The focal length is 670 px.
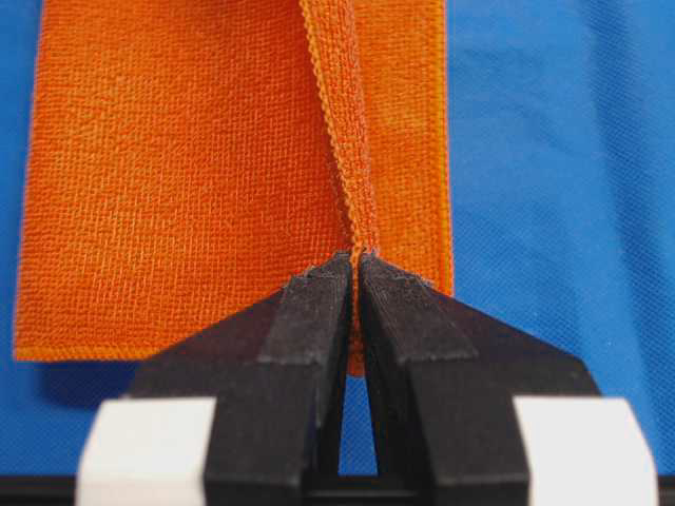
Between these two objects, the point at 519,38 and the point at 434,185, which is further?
the point at 519,38

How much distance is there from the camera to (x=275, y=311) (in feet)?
0.34

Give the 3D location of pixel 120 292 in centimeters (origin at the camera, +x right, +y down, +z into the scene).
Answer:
(-6.1, 1.3, 20.0)

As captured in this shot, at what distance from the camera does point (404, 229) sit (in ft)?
0.64

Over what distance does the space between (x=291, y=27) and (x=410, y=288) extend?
4.70 inches

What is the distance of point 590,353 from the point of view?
0.21 m

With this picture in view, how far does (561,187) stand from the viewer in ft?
0.73

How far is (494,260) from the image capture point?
221mm

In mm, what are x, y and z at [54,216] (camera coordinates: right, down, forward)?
(-84, -10, 207)

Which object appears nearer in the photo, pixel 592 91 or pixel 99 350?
pixel 99 350

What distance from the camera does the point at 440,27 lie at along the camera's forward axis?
20.8 cm

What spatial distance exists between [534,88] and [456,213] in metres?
0.05

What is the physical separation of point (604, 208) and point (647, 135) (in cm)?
3.0

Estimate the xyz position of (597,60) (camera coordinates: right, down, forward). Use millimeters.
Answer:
(94, -65, 231)

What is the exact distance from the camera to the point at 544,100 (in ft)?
0.75

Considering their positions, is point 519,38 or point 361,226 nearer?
point 361,226

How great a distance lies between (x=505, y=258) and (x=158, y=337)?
11.3 centimetres

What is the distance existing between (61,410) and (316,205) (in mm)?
109

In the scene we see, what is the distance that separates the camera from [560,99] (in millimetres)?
230

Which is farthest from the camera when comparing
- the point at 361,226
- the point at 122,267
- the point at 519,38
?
the point at 519,38

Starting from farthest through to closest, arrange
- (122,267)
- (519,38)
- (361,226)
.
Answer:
(519,38) → (122,267) → (361,226)

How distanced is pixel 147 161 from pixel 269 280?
2.20 inches

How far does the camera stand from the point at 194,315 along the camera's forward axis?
0.650 feet
